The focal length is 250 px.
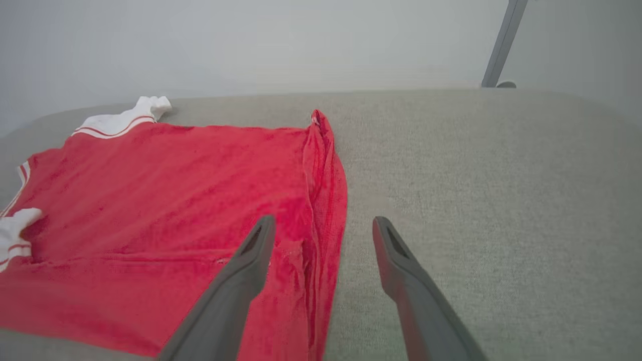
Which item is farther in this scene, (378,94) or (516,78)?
(516,78)

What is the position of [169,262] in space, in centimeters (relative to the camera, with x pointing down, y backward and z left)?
(6.5, -19.7, 12.2)

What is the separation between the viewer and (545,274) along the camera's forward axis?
164 mm

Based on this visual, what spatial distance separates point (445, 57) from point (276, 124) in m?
0.363

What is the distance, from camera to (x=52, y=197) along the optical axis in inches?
10.63

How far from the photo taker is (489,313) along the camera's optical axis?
0.155 metres

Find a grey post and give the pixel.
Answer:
(501, 42)

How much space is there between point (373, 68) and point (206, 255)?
1.484ft

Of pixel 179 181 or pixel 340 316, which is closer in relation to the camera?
pixel 340 316

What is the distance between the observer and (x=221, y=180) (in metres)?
0.245

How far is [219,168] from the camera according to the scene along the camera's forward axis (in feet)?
0.848

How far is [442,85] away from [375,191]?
0.393 m

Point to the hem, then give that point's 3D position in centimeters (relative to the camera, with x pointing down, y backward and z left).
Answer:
(326, 211), at (2.5, -20.8, -0.5)

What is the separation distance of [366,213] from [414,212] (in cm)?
4.0

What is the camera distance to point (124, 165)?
0.930 feet

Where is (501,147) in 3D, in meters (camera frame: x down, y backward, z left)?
(-0.035, -0.244, -0.183)

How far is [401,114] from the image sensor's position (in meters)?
0.296

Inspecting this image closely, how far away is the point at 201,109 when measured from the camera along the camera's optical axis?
1.200ft

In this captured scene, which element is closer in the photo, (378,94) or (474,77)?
(378,94)
